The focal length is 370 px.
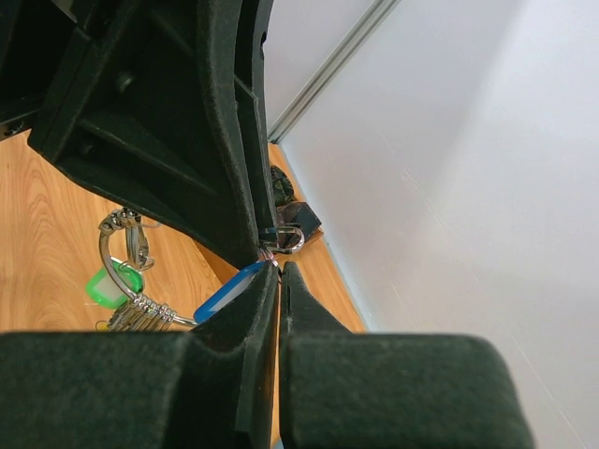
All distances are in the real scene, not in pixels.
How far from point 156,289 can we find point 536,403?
0.605 metres

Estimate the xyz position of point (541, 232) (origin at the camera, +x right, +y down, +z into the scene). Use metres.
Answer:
(0.387, 0.016, 0.570)

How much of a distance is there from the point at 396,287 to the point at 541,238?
0.890 ft

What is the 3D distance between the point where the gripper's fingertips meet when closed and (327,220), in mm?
723

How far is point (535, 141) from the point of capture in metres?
0.580

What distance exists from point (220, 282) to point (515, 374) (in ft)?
1.643

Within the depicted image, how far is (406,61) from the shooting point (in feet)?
2.432

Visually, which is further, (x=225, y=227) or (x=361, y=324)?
(x=361, y=324)

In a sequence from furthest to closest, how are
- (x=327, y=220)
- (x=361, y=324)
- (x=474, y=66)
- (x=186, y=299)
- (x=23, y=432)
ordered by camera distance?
(x=327, y=220), (x=361, y=324), (x=474, y=66), (x=186, y=299), (x=23, y=432)

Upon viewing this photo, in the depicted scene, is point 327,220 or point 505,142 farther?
point 327,220

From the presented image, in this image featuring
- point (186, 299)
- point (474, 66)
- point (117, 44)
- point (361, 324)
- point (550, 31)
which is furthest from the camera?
point (361, 324)

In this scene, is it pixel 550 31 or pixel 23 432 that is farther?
pixel 550 31

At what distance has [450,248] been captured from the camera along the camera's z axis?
66.7cm

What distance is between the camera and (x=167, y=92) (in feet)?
0.356

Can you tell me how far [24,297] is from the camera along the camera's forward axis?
40.5cm

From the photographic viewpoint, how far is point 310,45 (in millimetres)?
805

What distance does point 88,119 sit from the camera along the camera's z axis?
4.19 inches

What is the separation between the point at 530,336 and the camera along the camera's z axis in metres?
0.573

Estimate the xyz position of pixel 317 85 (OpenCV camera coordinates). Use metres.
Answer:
(0.051, -0.333, 0.886)

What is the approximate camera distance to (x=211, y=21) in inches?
3.31

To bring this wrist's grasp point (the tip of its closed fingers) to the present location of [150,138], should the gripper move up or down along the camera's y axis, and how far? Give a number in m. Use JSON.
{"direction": "up", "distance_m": 0.046}

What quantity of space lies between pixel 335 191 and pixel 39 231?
581 millimetres

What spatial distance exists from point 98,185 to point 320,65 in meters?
0.835

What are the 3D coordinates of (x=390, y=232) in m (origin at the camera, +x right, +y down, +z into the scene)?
(0.194, 0.021, 0.751)

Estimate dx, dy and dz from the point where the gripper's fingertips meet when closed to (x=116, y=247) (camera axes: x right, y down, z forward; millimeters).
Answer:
(-247, 16, 360)

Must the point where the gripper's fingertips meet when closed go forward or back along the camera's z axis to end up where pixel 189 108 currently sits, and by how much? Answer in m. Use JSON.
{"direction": "back", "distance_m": 0.039}

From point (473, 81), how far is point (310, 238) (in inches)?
16.28
